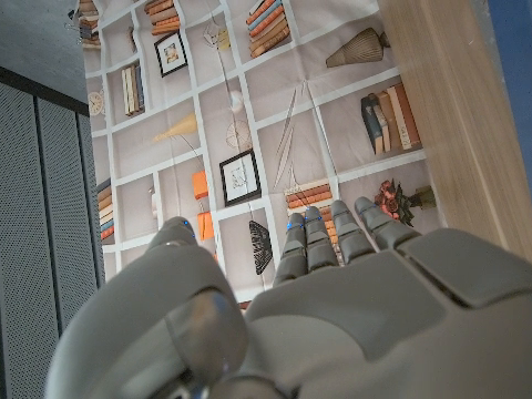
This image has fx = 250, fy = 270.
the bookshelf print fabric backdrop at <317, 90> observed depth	56.2 cm
